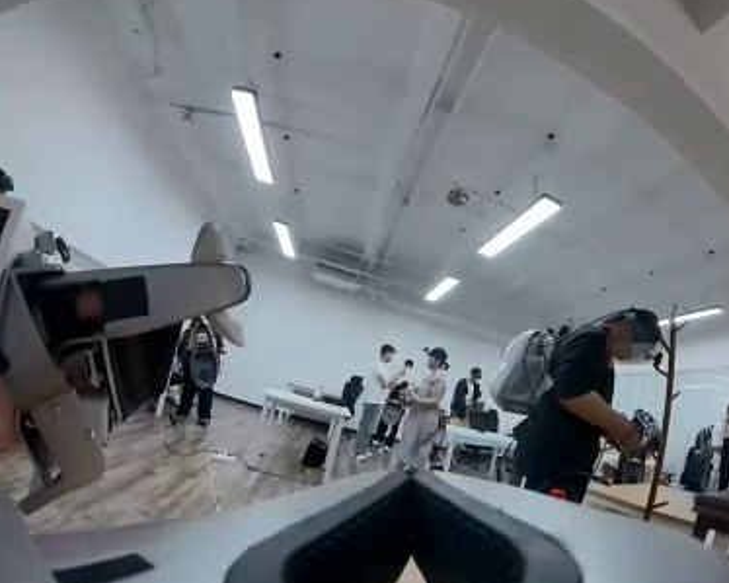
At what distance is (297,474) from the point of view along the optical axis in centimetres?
283.2

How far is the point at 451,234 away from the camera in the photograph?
4.736m

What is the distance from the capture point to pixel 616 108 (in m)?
1.840

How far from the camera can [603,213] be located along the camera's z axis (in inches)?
119.23

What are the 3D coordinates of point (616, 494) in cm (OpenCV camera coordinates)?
(148.2, 118.7, 111.3)

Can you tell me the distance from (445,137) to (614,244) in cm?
295.0

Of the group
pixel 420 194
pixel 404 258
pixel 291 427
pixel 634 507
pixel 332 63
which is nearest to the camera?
pixel 634 507

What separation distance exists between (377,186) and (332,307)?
304.3 centimetres

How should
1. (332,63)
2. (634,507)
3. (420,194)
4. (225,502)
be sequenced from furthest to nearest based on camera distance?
(420,194)
(332,63)
(225,502)
(634,507)

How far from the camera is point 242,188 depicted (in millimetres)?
4807

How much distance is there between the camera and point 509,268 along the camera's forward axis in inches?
201.39

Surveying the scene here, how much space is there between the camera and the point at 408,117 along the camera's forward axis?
2.776 meters

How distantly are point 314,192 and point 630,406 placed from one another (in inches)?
267.63

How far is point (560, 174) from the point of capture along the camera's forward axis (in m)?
2.822

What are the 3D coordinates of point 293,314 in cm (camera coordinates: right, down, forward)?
(-150.8, 47.8, 621.6)

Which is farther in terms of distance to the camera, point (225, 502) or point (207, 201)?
point (207, 201)

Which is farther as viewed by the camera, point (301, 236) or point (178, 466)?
point (301, 236)

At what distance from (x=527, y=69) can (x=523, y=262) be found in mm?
3465

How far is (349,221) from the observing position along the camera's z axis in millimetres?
5043

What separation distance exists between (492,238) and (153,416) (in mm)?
4669

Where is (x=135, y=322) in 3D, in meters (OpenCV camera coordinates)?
(-0.116, 0.013, 0.133)

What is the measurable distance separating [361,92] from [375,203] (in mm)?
1836

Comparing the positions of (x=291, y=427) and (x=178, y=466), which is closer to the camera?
(x=178, y=466)
